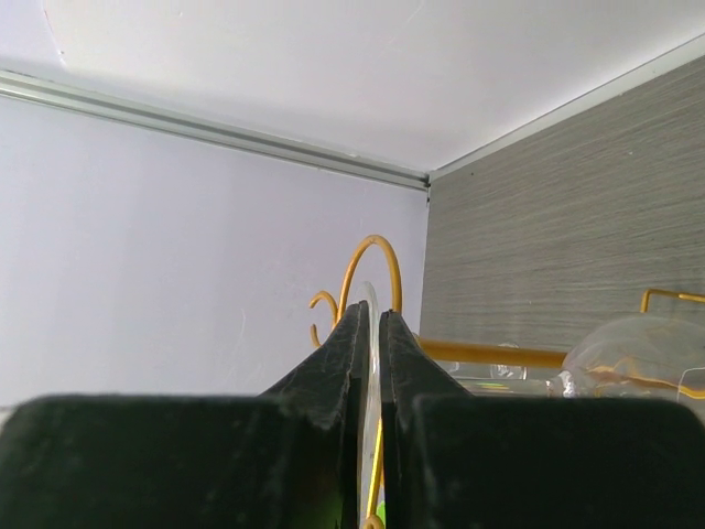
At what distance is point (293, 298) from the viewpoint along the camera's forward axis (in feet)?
2.776

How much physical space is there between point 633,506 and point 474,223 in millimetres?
730

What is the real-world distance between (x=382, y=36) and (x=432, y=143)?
28.7 cm

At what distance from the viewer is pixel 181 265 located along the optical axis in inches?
30.81

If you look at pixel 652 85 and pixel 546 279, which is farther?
pixel 546 279

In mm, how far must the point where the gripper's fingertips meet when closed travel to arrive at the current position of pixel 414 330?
729

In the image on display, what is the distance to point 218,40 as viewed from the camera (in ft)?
1.835

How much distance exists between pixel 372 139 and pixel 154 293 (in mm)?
427

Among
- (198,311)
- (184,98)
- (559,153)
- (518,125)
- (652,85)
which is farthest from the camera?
(198,311)

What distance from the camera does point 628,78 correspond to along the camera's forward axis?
497 millimetres

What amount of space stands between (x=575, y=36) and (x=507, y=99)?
143mm

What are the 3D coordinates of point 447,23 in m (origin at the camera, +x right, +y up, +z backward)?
(0.097, 0.243, -0.474)

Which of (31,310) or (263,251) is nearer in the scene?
(31,310)

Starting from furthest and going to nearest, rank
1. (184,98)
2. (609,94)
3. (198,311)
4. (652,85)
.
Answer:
(198,311) → (184,98) → (609,94) → (652,85)

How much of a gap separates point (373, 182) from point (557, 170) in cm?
40.5

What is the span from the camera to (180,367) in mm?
772

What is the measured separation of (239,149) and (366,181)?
23.9 cm

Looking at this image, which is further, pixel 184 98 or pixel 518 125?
pixel 184 98

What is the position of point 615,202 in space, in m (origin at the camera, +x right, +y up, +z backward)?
(0.282, 0.067, -0.491)

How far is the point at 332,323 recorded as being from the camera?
0.868 meters

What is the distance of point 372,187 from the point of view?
3.007 ft

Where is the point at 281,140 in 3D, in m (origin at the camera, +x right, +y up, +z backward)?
(-0.121, 0.213, -0.829)

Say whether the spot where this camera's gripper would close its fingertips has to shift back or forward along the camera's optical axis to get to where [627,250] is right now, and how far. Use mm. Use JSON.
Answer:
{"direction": "forward", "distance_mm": 320}

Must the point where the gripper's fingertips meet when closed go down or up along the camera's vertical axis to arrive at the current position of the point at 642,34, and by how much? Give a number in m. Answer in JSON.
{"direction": "up", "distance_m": 0.243}

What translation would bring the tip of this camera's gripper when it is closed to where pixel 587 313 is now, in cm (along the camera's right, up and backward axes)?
(25.2, -3.7, -35.6)

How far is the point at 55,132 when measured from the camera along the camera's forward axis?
73.2 centimetres

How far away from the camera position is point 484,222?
70.9 cm
